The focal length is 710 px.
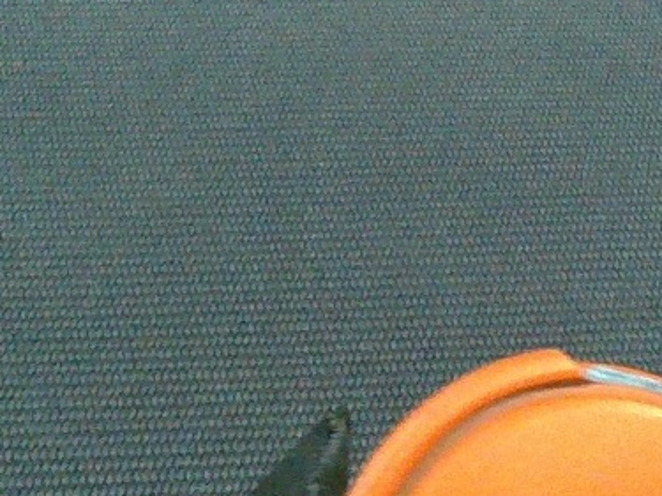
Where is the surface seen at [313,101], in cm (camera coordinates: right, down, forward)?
(-0.4, -3.7, 18.3)

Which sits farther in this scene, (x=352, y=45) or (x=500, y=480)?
(x=352, y=45)

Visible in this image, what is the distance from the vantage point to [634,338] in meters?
0.144

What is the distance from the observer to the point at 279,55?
0.192m

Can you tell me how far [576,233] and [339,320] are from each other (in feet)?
0.190

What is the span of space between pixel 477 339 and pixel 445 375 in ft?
0.035

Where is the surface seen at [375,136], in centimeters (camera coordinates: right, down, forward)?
(1.1, -2.7, 17.6)

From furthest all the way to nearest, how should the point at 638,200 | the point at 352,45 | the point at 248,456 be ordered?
the point at 352,45 → the point at 638,200 → the point at 248,456

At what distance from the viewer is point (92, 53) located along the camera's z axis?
0.642ft

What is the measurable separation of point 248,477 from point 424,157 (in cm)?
8.4

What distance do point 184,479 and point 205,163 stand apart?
0.074 meters

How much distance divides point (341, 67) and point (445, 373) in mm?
88

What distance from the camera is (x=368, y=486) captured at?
6.6cm

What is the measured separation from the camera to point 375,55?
19.0cm

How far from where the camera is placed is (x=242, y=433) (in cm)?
14.0

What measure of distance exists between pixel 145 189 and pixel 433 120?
0.232 ft

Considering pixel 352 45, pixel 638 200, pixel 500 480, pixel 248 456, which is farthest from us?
pixel 352 45

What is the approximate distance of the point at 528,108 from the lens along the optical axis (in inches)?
7.02

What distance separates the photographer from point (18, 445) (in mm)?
142

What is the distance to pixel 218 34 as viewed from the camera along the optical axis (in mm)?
197

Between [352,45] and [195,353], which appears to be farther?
[352,45]

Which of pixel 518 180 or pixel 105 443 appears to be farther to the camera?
pixel 518 180

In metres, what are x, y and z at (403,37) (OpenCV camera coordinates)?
(0.020, -0.057, 0.193)
